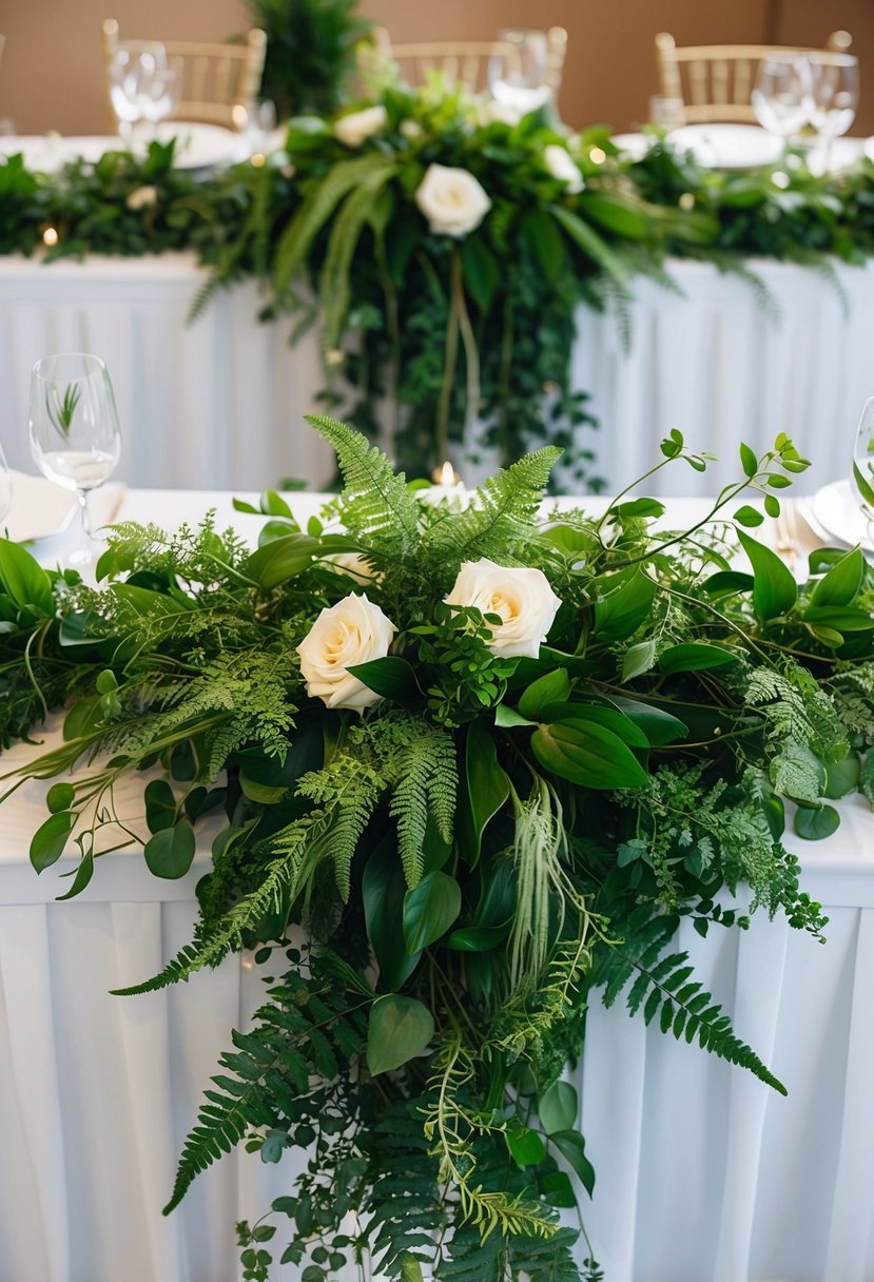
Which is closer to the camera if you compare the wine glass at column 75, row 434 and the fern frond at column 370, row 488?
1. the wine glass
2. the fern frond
2.
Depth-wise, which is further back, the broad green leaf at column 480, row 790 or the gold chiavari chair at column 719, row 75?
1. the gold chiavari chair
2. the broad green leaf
1.
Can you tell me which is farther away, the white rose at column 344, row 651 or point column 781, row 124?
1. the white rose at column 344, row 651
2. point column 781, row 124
2.
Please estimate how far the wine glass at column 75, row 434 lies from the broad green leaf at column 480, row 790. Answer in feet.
2 ft
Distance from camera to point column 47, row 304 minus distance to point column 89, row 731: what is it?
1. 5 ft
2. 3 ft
1.
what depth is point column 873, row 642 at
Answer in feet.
6 ft
